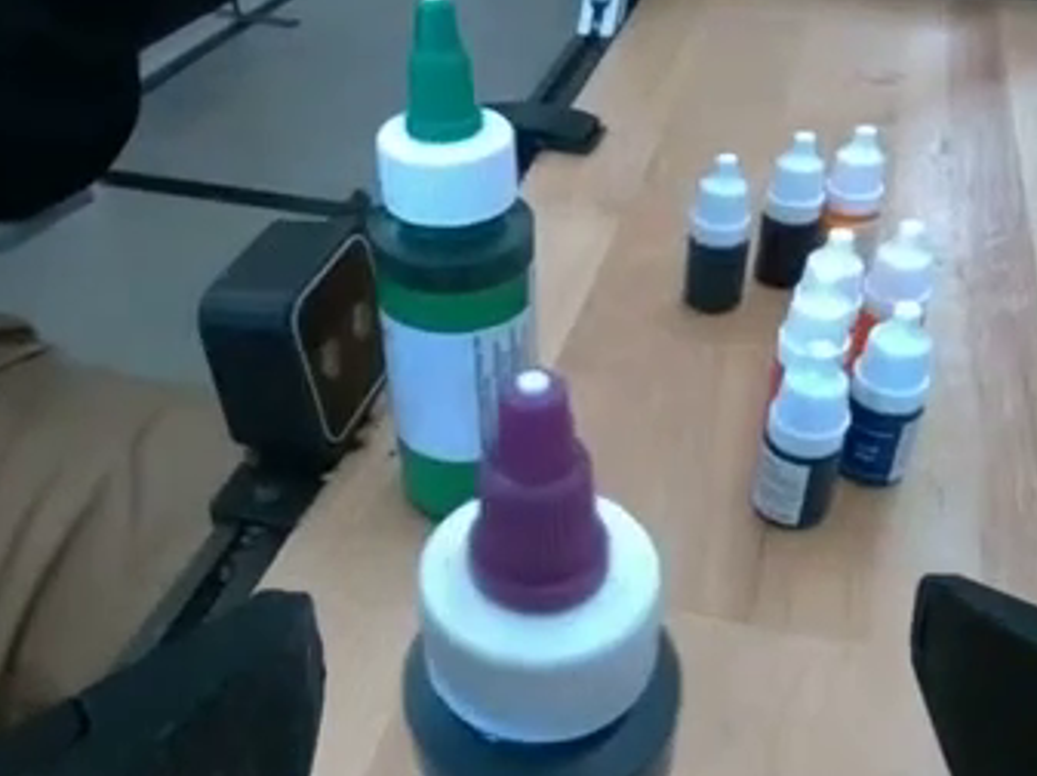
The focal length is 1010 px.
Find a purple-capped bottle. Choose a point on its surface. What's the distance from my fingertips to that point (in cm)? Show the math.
Where the fingertips would meet: at (625, 618), depth ≈ 10.9 cm
Purple-capped bottle: at (540, 682), depth ≈ 10.6 cm
Forward = object depth - fingertip depth = 10.6 - 10.9 = -0.3 cm
Right of the fingertips ≈ -0.9 cm
Down from the fingertips ≈ 0.6 cm
Straight-line distance = √(forward² + right² + down²) = √((-0.3)² + (-0.9)² + 0.6²) = 1.1 cm
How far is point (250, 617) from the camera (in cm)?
9.2
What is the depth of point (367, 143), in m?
2.208
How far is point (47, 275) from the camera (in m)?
1.829
